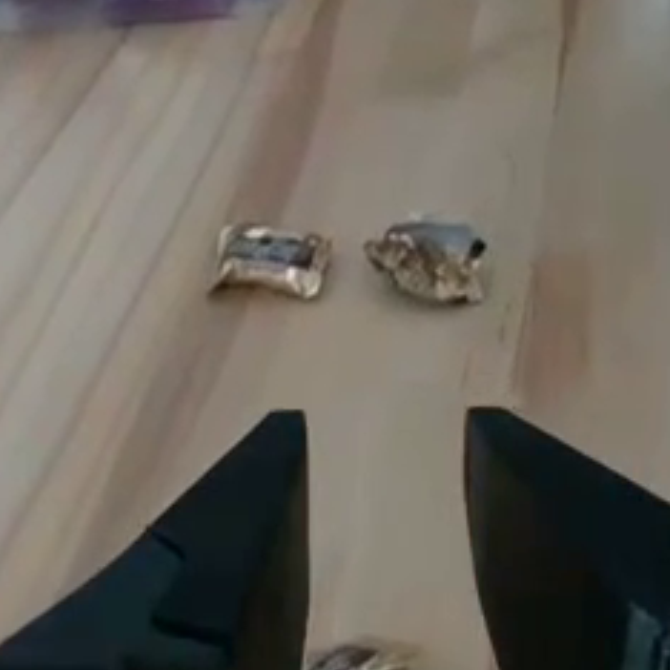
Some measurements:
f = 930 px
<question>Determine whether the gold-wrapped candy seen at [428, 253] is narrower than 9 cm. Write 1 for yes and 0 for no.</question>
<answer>1</answer>
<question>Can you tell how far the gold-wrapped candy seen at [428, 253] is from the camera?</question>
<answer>Around 353 mm.</answer>
